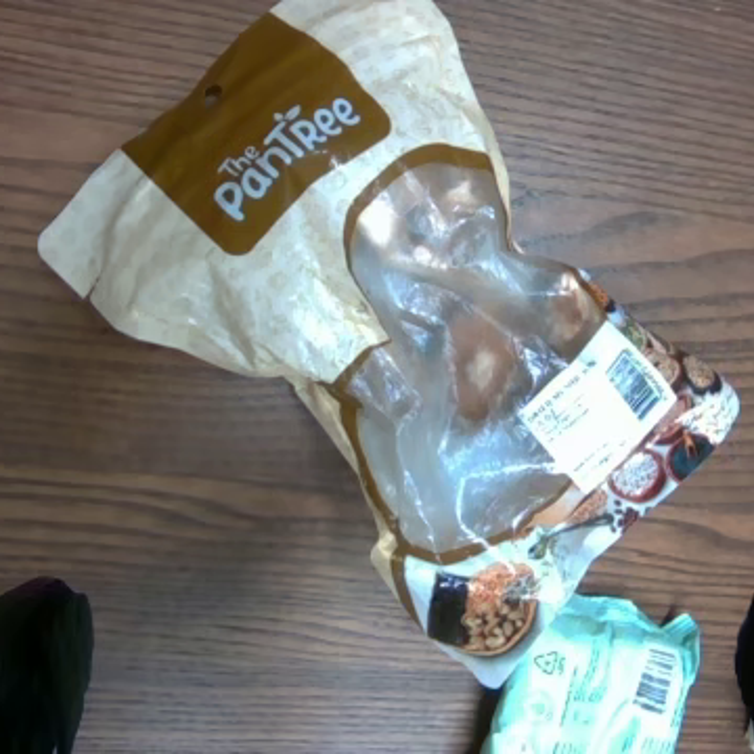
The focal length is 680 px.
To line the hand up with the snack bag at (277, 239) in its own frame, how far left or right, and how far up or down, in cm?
3.8 cm left, 2.1 cm up
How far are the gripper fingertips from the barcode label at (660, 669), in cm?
~21.1 cm
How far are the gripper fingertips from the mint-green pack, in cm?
~19.8 cm
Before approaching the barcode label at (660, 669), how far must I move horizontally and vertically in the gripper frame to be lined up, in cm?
9.9 cm right, 14.6 cm down
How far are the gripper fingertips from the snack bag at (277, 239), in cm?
~13.3 cm
